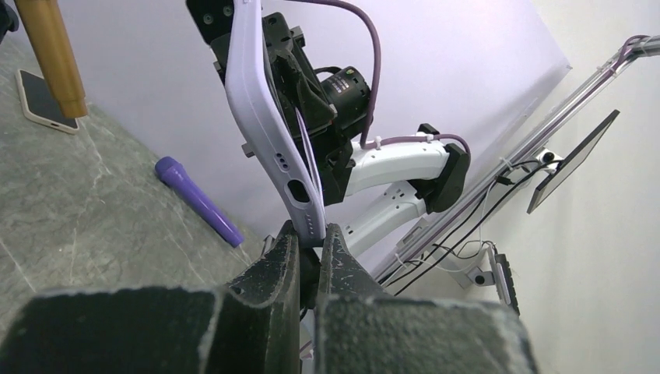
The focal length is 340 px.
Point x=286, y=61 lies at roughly 18.4 cm from the camera.
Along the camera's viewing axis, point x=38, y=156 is 48.1 cm out.
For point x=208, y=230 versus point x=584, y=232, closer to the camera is point x=208, y=230.
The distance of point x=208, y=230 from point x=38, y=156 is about 29.4 cm.
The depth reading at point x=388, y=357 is 3.1 cm.
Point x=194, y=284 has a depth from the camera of 52.3 cm.
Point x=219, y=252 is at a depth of 64.1 cm.
